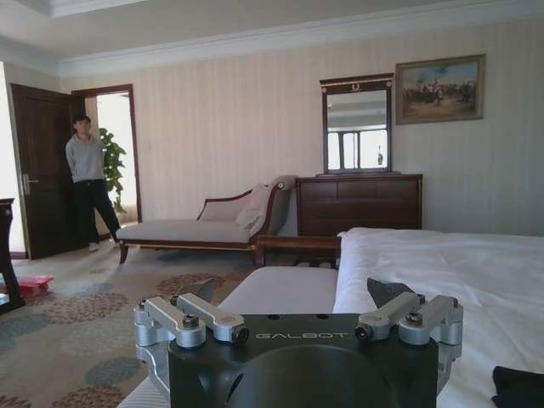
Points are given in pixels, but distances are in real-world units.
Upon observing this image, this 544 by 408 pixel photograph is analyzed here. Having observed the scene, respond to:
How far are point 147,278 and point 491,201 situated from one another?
340.9 cm

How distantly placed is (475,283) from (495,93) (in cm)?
308.6

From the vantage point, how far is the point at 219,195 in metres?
4.024

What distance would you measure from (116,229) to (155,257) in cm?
96.1

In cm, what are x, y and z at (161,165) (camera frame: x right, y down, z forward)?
(-139.2, -53.6, 417.7)

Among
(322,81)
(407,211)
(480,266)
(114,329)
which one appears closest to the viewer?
(480,266)

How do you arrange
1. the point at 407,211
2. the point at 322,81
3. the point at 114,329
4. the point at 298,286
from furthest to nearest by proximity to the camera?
the point at 322,81
the point at 407,211
the point at 114,329
the point at 298,286

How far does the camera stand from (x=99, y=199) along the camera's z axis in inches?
167.50

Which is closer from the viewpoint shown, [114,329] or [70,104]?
[114,329]

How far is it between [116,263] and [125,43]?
254.6 cm

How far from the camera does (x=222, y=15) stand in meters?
3.261

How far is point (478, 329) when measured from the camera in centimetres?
63.6

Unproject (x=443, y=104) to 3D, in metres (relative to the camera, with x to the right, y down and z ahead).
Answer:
(1.687, -1.025, 3.299)

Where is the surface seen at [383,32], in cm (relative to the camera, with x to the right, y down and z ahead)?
(112.1, -178.2, 337.1)

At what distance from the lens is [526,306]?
0.746m

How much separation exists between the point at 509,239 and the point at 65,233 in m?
4.657

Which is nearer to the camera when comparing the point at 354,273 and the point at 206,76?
the point at 354,273

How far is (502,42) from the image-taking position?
10.242 feet

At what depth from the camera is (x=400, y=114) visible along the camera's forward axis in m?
3.407

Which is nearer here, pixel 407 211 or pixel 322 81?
pixel 407 211

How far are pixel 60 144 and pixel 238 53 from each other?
2.521 meters

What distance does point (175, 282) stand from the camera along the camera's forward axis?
2935mm

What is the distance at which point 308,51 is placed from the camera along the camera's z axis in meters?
3.578
